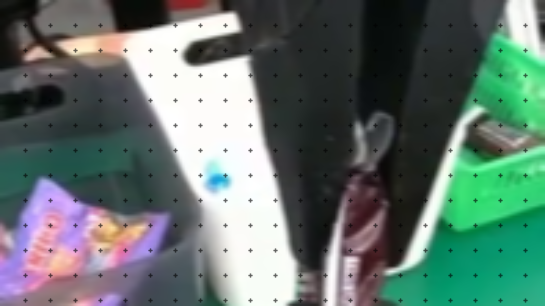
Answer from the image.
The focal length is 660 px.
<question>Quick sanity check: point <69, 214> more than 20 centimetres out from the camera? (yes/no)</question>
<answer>yes</answer>
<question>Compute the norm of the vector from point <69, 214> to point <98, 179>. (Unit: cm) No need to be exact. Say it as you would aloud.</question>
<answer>ten centimetres</answer>
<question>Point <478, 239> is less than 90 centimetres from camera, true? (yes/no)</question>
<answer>yes</answer>
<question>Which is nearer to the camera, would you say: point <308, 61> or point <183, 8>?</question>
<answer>point <308, 61></answer>
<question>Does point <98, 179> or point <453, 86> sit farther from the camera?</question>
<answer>point <98, 179></answer>
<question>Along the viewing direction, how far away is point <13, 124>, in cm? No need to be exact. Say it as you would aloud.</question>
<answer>forty centimetres</answer>
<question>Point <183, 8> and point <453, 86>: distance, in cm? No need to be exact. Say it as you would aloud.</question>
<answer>eighty-four centimetres</answer>
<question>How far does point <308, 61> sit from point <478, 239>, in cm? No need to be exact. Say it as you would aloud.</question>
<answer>thirty centimetres</answer>
